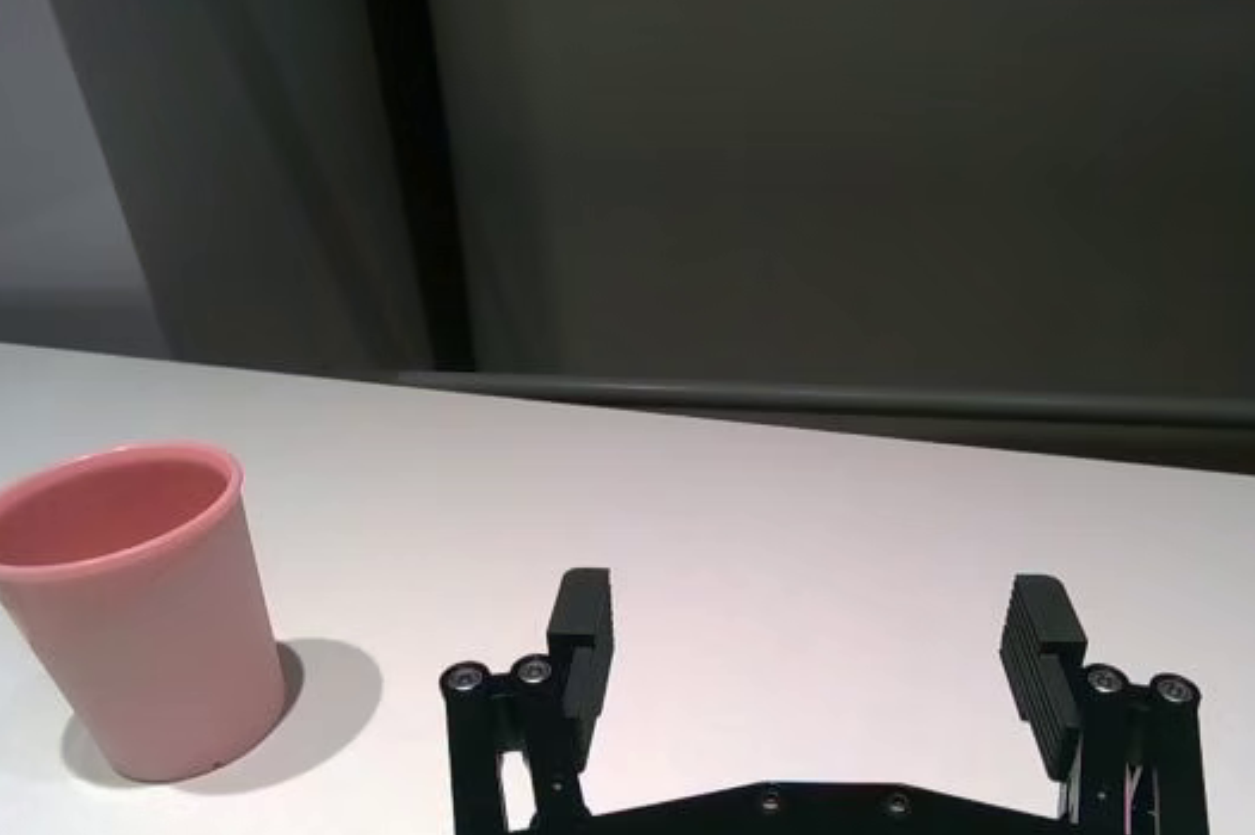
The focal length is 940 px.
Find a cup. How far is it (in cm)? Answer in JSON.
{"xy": [151, 566], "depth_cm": 24.1}
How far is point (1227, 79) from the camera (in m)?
0.804
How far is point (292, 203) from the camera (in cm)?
76.0
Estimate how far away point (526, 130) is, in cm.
88.4
